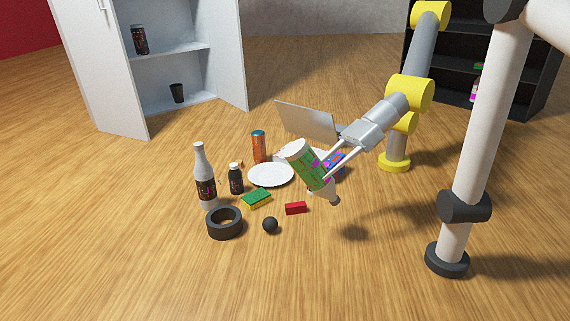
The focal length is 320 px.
line length the can near (259, 146) to the laptop near (309, 123): 26.9 cm
the laptop near (309, 123) distance from viewpoint: 137.8 cm
the sponge near (256, 199) compared to pixel (411, 0), nearer: the sponge near (256, 199)
closest between the bottle near (235, 179) and the can near (259, 146): the bottle
